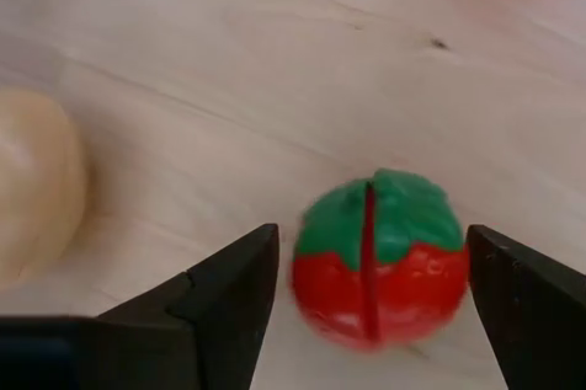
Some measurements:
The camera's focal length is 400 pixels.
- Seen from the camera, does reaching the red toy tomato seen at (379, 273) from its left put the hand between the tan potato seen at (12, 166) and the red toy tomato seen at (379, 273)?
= yes
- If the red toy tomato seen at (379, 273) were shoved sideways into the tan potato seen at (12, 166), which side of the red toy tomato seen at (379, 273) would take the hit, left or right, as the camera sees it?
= left
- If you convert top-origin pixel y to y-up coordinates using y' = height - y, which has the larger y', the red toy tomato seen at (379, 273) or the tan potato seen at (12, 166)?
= the tan potato
